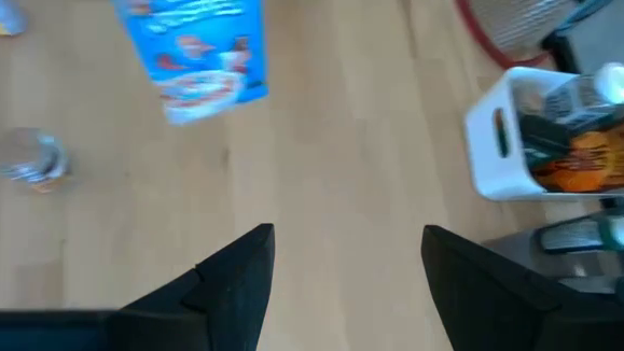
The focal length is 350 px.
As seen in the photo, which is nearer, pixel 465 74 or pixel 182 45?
pixel 182 45

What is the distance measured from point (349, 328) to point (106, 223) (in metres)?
0.244

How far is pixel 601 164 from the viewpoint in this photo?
1.184 ft

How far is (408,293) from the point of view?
35.9 cm

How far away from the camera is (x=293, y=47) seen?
407 mm

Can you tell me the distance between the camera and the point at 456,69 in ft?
1.507

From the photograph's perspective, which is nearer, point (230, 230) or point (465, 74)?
point (230, 230)

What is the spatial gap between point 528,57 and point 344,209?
354mm

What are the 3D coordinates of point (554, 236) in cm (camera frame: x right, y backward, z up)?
(27.9, -39.3, -7.0)

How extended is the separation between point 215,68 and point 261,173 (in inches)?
5.55

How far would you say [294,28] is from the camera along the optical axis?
415 mm

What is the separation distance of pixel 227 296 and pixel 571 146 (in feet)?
1.352

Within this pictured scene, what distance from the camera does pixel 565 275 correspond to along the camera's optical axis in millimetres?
405

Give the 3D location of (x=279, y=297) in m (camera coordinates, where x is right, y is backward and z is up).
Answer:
(-0.030, -0.328, -0.115)

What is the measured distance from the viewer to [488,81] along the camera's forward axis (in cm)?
46.7

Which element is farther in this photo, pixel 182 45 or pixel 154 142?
pixel 154 142

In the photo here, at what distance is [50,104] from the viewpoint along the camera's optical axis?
32.7cm
